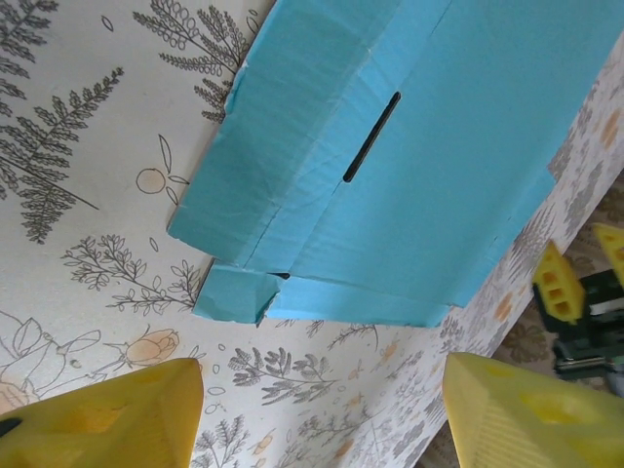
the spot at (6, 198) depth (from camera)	9.0 cm
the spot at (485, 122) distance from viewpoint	20.5 cm
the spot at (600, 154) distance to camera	45.6 cm
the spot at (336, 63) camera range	12.7 cm
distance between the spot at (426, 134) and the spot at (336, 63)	6.6 cm
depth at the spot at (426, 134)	17.5 cm
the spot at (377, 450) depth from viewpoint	40.3 cm
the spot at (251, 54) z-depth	11.3 cm
